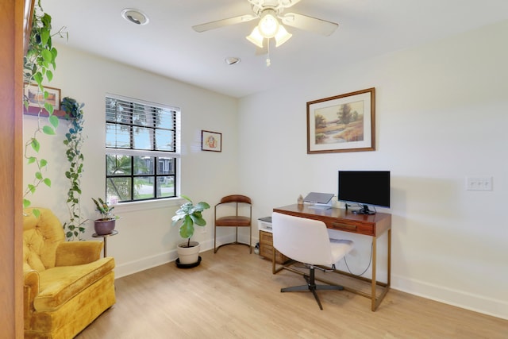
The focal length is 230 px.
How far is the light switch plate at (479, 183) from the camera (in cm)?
210.9
